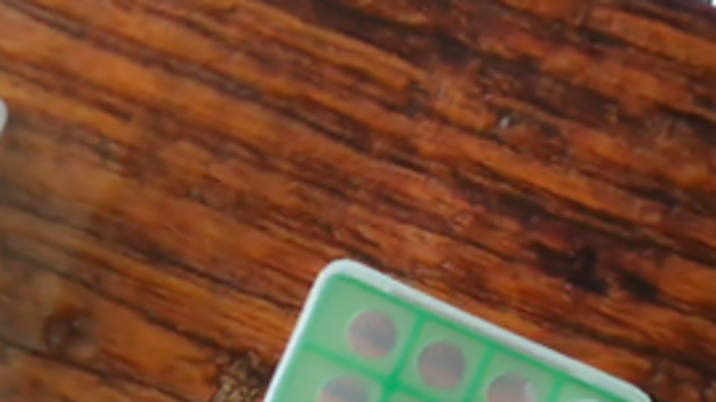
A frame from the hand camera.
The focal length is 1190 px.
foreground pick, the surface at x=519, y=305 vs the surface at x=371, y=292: The surface at x=371, y=292.
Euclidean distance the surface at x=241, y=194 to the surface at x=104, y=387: 3.2in.
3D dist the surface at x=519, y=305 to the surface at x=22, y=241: 6.8in.
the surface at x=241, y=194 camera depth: 16.5in.
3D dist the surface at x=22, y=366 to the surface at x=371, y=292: 7.3in.
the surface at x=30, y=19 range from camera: 16.8in.
